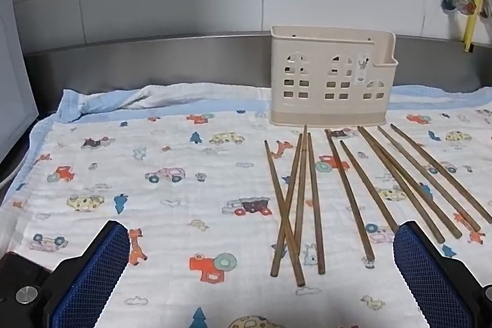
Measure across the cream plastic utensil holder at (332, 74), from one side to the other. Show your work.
Actual span ≈ 15.7 cm
Edges: (332, 127), (335, 28)
Span in the image = √((335 − 332)² + (127 − 28)²) = 99 px
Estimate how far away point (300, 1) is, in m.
0.55
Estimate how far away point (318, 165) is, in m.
0.43
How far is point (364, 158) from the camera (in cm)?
44.0
